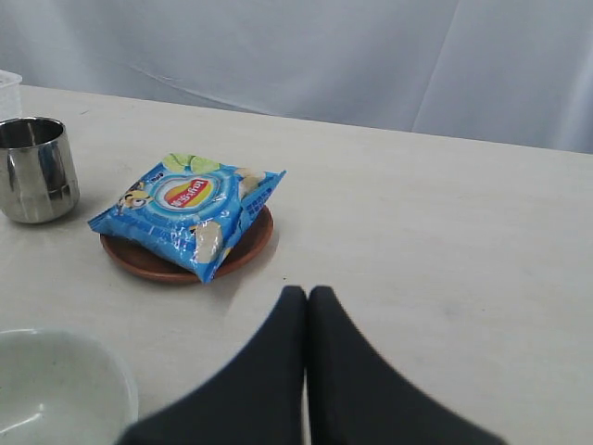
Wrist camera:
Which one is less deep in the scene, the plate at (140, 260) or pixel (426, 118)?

Between pixel (426, 118) and the plate at (140, 260), the nearer to the camera turns out to be the plate at (140, 260).

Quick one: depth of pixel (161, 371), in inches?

In this image, the depth of pixel (161, 371) is roughly 12.4 in.

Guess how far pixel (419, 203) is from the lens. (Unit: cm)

From the viewpoint of this photo, pixel (419, 203) is 52.7 cm away.

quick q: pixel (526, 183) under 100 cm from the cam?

yes

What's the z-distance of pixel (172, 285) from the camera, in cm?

Pixel (172, 285) appears at a camera distance of 38.2 cm.

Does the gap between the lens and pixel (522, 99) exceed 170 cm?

no

